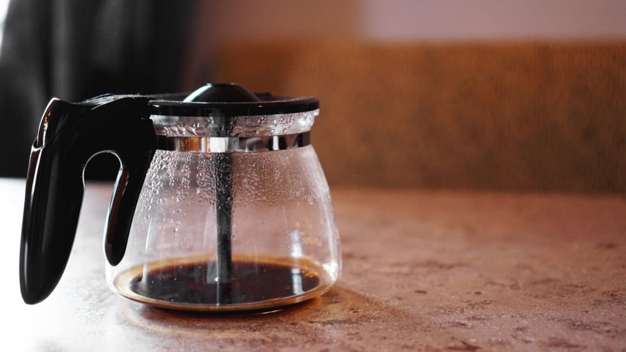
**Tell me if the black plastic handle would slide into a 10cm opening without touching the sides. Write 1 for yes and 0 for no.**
1

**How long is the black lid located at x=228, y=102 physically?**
10.1cm

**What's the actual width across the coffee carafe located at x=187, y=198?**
18.8cm

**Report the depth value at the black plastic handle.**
57.3cm

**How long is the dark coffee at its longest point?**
11.5cm

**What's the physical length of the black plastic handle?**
13.0cm

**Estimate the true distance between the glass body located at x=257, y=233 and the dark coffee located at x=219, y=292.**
4.3cm

